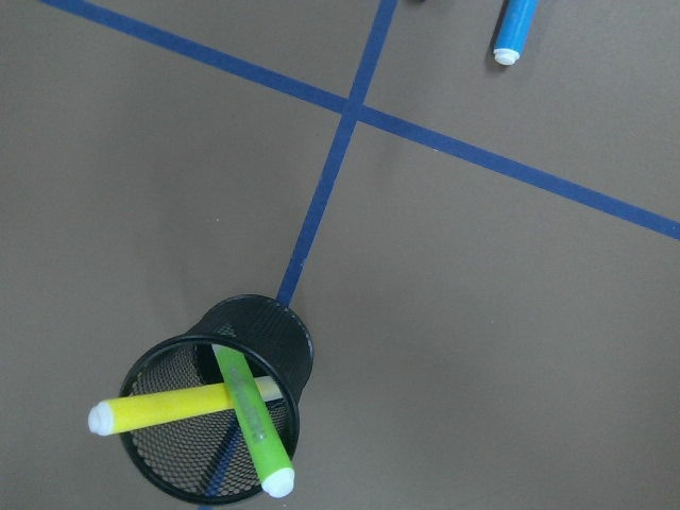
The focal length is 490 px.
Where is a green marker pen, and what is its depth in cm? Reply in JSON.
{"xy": [272, 462], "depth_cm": 22.6}
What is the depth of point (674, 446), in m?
0.325
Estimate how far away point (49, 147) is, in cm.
31.9
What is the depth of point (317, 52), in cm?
30.2
